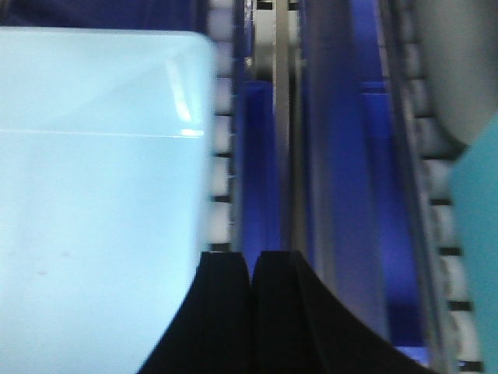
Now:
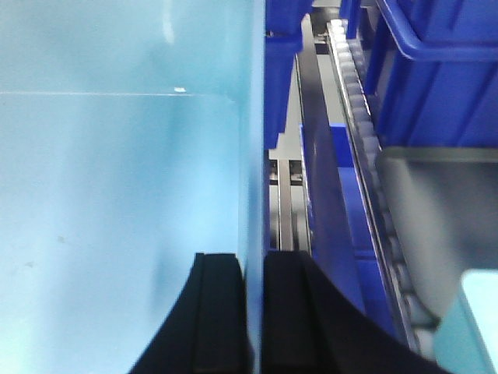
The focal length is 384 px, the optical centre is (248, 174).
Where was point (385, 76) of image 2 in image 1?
out of view
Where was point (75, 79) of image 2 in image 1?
out of view
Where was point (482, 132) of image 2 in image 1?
out of view
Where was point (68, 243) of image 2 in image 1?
out of view
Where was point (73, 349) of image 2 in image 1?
out of view
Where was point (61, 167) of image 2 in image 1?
out of view
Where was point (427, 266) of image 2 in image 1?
[456, 81]
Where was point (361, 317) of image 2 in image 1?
on the gripper
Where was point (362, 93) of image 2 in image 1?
out of view
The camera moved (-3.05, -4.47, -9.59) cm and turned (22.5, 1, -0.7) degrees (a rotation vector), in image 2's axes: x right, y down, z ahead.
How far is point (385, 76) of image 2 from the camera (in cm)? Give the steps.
Same point in image 1: out of view, so can't triangulate
Estimated depth ≈ 53.3 cm
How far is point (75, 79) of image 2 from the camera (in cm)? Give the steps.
Same point in image 1: out of view, so can't triangulate
Estimated depth ≈ 22.4 cm
